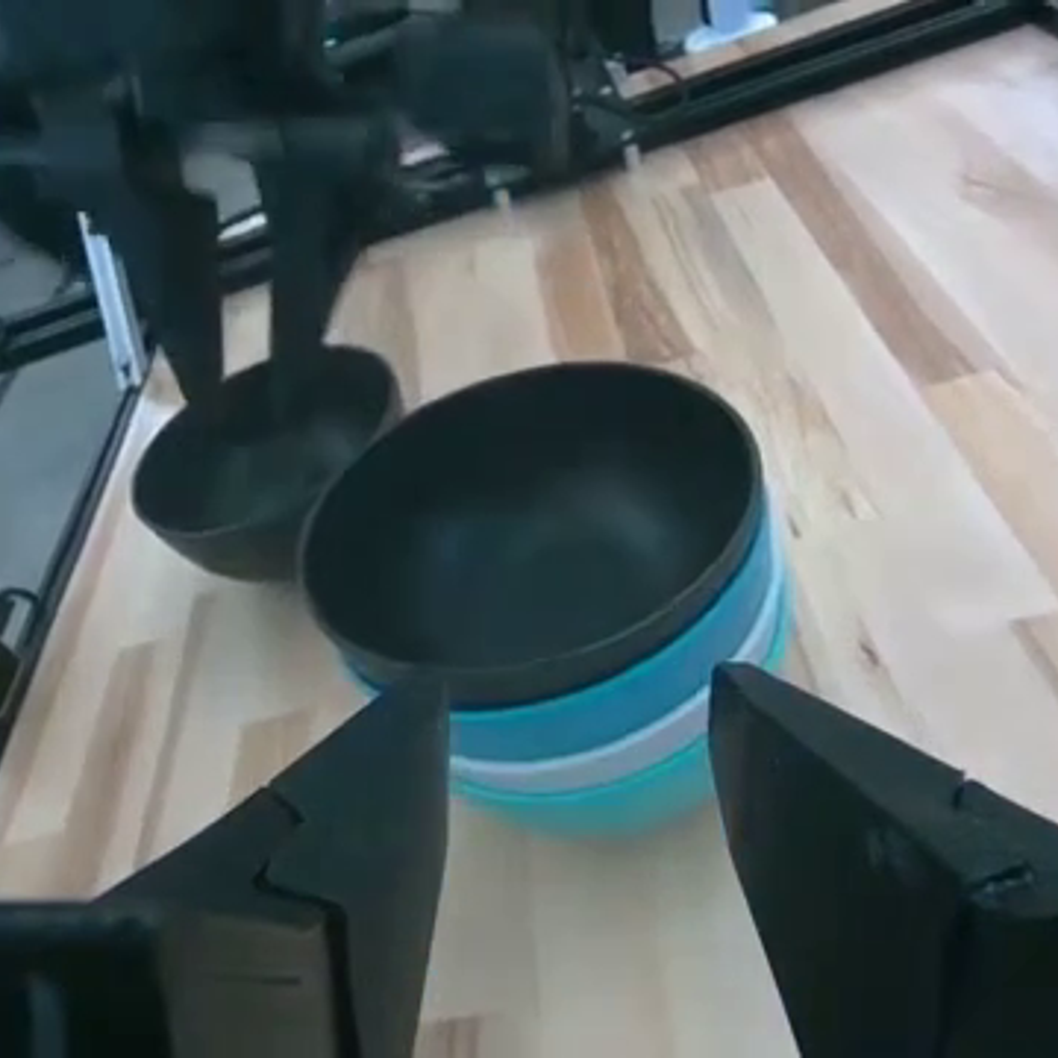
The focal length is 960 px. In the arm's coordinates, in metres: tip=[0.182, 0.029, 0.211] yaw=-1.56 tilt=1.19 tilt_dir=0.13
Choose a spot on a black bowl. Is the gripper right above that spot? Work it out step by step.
Black bowl: at (527, 539)
Where the gripper would land: below the picture
Offset right in the picture ~ -0.040 m
Offset up in the picture ~ 0.192 m
Picture right, in the arm's axes = (cos(yaw), sin(yaw)) = (cos(-1.56), sin(-1.56)) = (0.011, -1.000)
Picture up, in the arm's axes = (-sin(yaw), cos(yaw)) = (1.000, 0.011)
Move = offset right * picture right + offset up * picture up = -0.040 * (0.011, -1.000) + 0.192 * (1.000, 0.011) = (0.192, 0.042) m
Target = tip + move = (0.182, 0.029) + (0.192, 0.042) = (0.374, 0.071) m
Length of the move = sqrt(0.192**2 + 0.042**2) = 0.197 m
Lined up (within 0.02 m)? 0.197 >= 0.02, so no
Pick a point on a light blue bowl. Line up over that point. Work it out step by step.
Light blue bowl: at (618, 809)
Where the gripper would land: below the picture
Offset right in the picture ~ -0.020 m
Offset up in the picture ~ 0.088 m
Picture right, in the arm's axes = (cos(yaw), sin(yaw)) = (cos(-1.56), sin(-1.56)) = (0.011, -1.000)
Picture up, in the arm's axes = (-sin(yaw), cos(yaw)) = (1.000, 0.011)
Move = offset right * picture right + offset up * picture up = -0.020 * (0.011, -1.000) + 0.088 * (1.000, 0.011) = (0.088, 0.021) m
Target = tip + move = (0.182, 0.029) + (0.088, 0.021) = (0.270, 0.050) m
Length of the move = sqrt(0.088**2 + 0.021**2) = 0.090 m
Lined up to begin with (within 0.02 m)? 0.090 >= 0.02, so no
